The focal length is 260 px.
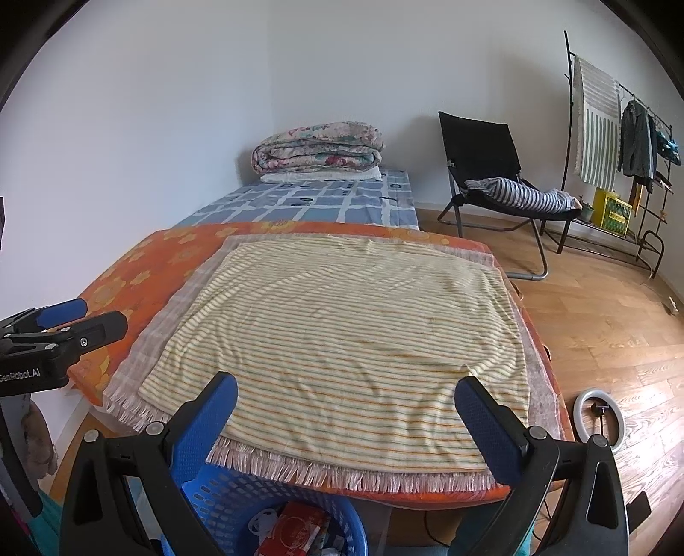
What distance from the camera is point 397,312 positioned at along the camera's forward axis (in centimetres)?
40.4

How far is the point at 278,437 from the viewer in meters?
0.246

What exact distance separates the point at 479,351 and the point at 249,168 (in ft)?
5.491

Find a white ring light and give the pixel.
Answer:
(599, 419)

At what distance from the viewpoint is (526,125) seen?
1262mm

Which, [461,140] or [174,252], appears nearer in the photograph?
[174,252]

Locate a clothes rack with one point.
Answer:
(568, 107)

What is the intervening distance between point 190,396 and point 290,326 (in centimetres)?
17.7

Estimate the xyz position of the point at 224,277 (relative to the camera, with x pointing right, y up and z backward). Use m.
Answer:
(-0.237, 0.040, -0.485)

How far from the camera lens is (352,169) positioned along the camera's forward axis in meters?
1.323

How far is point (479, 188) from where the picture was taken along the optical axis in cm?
94.6

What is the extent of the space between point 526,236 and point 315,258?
5.508 ft

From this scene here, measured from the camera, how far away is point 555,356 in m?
0.696

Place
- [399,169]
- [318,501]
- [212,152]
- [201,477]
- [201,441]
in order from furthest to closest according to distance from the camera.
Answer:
[399,169] > [212,152] > [318,501] > [201,477] > [201,441]

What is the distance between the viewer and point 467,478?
0.204 meters

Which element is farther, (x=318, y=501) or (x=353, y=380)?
(x=318, y=501)

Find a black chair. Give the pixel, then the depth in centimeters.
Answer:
[483, 171], 129.2 centimeters

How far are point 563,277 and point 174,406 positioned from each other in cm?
167.5

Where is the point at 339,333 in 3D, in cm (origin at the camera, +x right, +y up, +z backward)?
(-0.6, -5.0, -36.8)

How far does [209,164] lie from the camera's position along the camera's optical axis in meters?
1.110
